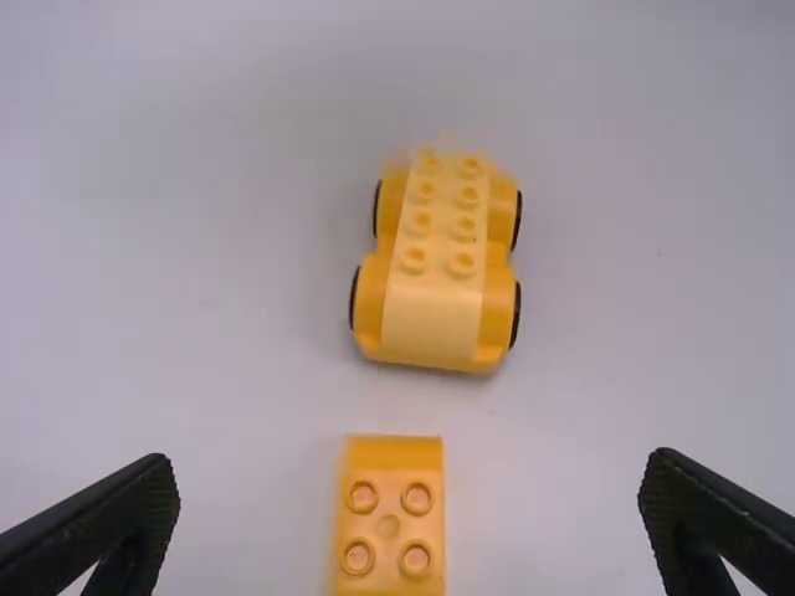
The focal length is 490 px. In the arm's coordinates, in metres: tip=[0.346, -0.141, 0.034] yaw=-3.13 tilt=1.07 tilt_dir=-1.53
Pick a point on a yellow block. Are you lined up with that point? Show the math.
Yellow block: at (389, 517)
Going straight down, the gripper lands at: (422, 524)
Gap right in the picture ≈ -0.009 m
Gap up in the picture ≈ 0.002 m
Picture right, in the arm's axes = (cos(yaw), sin(yaw)) = (cos(-3.13), sin(-3.13)) = (-1.000, -0.012)
Picture up, in the arm's axes = (-sin(yaw), cos(yaw)) = (0.012, -1.000)
Move = gap right * picture right + gap up * picture up = -0.009 * (-1.000, -0.012) + 0.002 * (0.012, -1.000) = (0.009, -0.002) m
New position = tip + move = (0.346, -0.141) + (0.009, -0.002) = (0.355, -0.143) m
Distance to move = sqrt(0.009^2 + (-0.002)^2) = 0.009 m
Lined up (within 0.02 m)? 0.009 < 0.02, so yes
